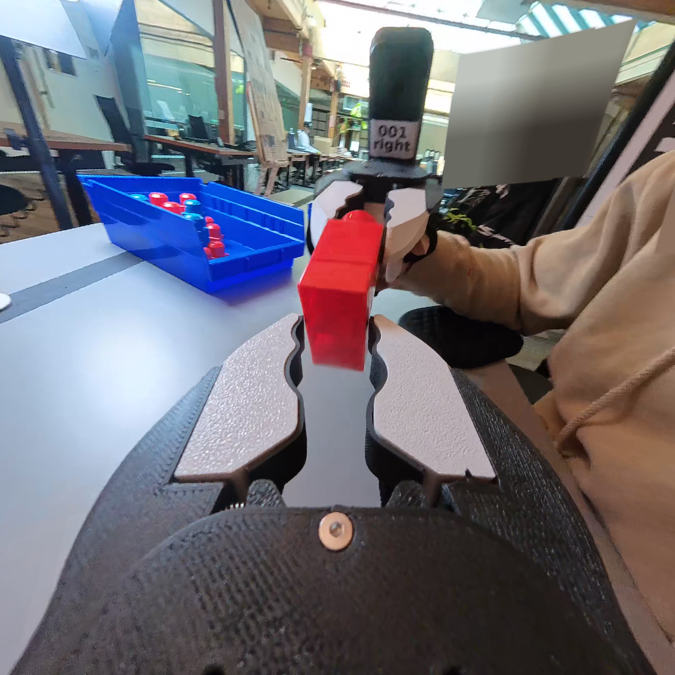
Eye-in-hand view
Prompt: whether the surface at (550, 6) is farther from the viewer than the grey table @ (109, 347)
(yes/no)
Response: Yes.

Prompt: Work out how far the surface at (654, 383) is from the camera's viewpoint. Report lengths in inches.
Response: I'd say 8.1 in.

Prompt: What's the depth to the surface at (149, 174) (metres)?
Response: Looks like 3.369 m.

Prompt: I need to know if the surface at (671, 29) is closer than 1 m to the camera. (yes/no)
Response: No.

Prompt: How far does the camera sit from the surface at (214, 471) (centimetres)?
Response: Estimated at 6.3 cm.

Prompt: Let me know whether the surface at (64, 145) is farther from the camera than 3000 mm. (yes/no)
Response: No.

